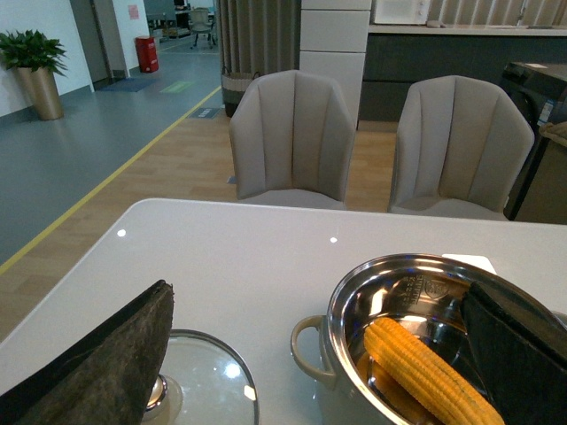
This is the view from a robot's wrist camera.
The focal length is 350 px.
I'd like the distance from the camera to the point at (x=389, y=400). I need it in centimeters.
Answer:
38.0
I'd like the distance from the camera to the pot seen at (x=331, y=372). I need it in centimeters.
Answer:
32.8
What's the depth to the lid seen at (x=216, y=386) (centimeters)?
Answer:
44.4
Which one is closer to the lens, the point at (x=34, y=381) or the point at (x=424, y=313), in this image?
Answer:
point at (x=34, y=381)
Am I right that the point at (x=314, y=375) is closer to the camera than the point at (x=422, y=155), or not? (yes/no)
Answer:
Yes
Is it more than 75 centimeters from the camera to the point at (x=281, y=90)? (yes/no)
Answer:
Yes
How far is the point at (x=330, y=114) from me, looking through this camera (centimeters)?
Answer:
134.7
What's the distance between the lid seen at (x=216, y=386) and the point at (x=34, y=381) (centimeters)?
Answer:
42.5
